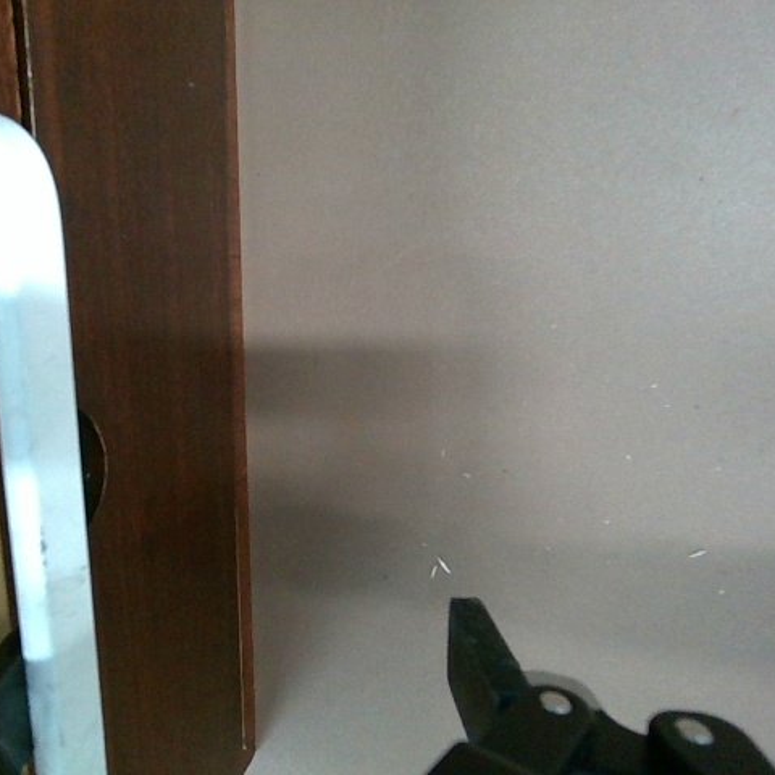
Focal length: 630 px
<question>Say the depth of the drawer at <154, 389>.
[A] 0.86 m [B] 0.10 m [C] 0.20 m [D] 0.41 m</question>
<answer>C</answer>
<question>To aim at the drawer at <154, 389>, where should the TCP go, across and up or down?
[A] right by 0.04 m; up by 0.06 m [B] left by 0.04 m; down by 0.06 m [C] left by 0.04 m; up by 0.06 m [D] right by 0.04 m; down by 0.06 m</question>
<answer>C</answer>
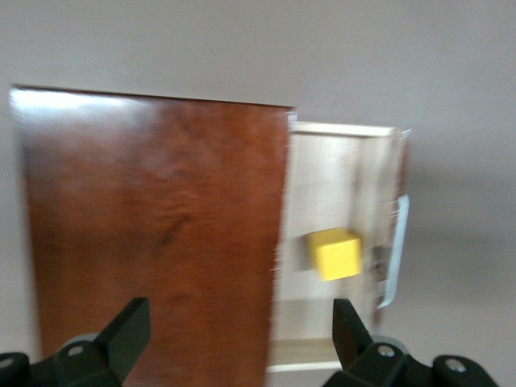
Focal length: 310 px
<question>Say the depth of the drawer at <339, 201>.
[A] 0.50 m [B] 0.09 m [C] 0.28 m [D] 0.16 m</question>
<answer>A</answer>
<question>To aim at the drawer at <339, 201>, where should the TCP go, across and up or down?
[A] right by 0.14 m; down by 0.02 m [B] left by 0.14 m; down by 0.02 m [C] left by 0.14 m; up by 0.02 m [D] right by 0.14 m; up by 0.02 m</question>
<answer>D</answer>
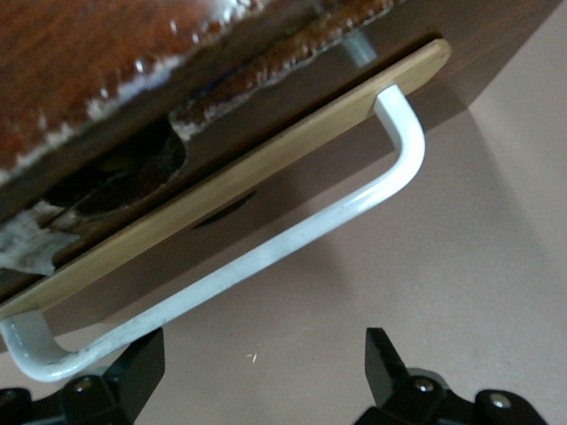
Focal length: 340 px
<question>Say the depth of the handle at <265, 258>.
[A] 0.02 m [B] 0.11 m [C] 0.05 m</question>
<answer>B</answer>
<question>To aim at the handle at <265, 258>, where should the TCP go, across and up or down?
[A] right by 0.00 m; up by 0.05 m [B] right by 0.00 m; down by 0.05 m</question>
<answer>A</answer>
